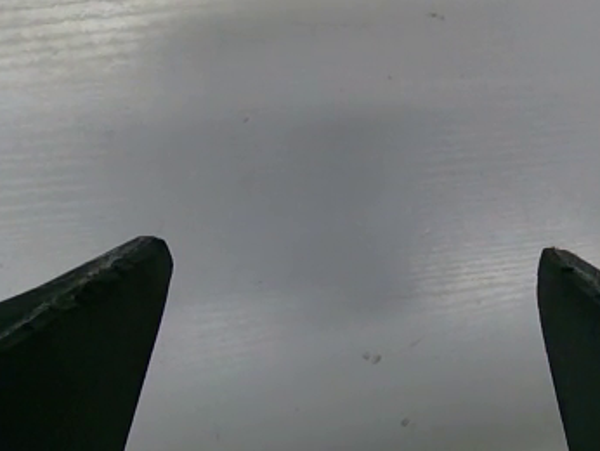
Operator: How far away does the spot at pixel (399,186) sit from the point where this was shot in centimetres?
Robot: about 30.3 cm
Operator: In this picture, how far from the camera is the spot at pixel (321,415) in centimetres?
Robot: about 32.4 cm
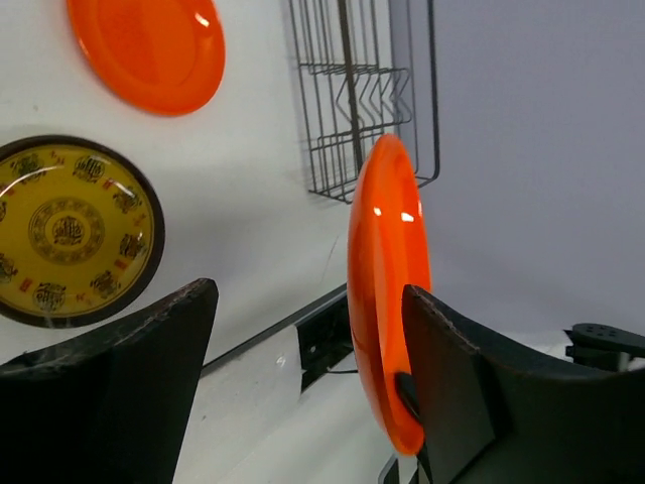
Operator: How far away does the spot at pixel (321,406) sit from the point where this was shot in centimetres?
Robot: about 65.3 cm
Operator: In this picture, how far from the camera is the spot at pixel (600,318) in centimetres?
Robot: about 68.1 cm
